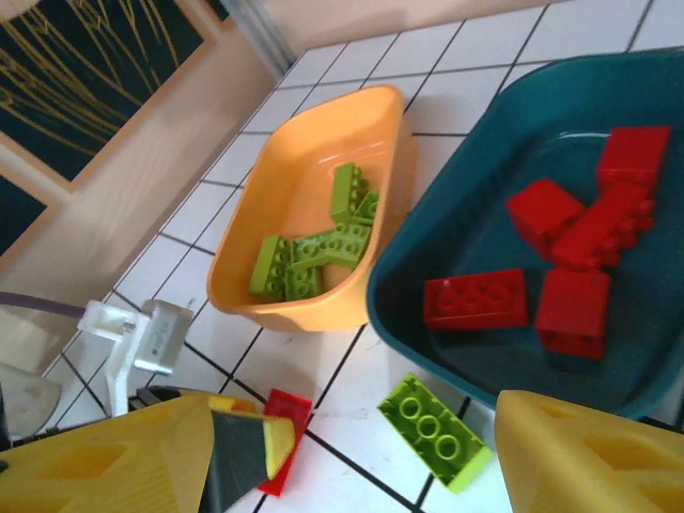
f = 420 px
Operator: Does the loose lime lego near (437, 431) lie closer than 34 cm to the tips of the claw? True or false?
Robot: True
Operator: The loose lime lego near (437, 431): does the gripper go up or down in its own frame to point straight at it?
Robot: Down
